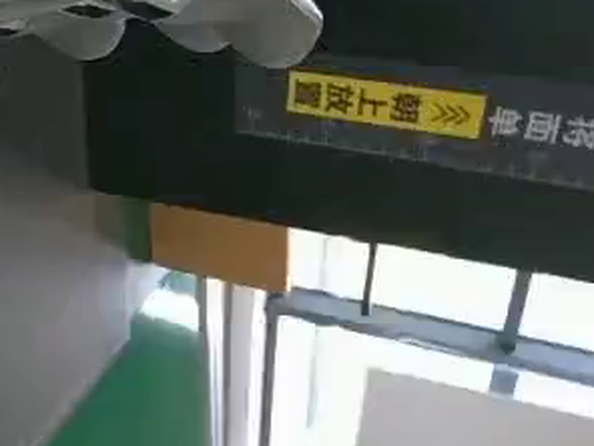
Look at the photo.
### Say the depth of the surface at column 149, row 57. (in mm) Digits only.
431

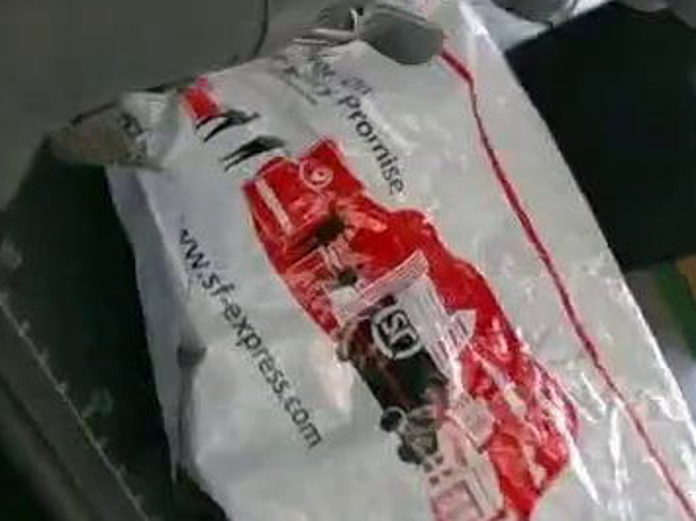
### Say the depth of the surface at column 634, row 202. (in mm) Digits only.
419

